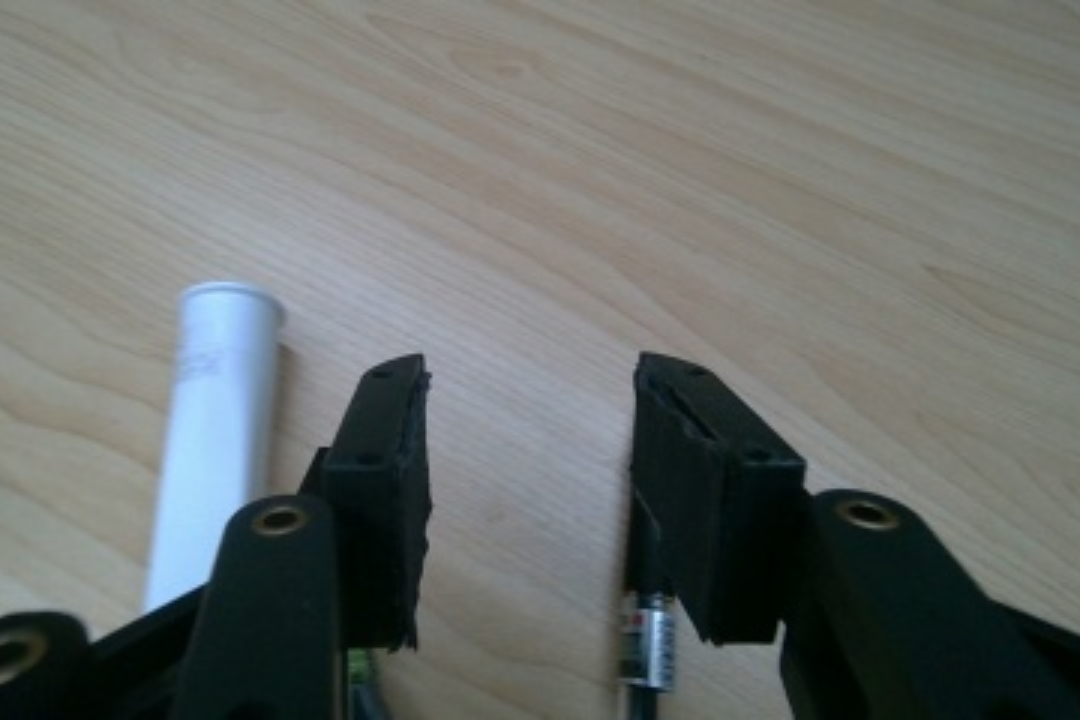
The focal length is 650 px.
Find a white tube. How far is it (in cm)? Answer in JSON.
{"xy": [217, 430], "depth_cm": 14.5}
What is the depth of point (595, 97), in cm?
23.8
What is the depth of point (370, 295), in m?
0.191
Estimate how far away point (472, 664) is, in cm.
14.5
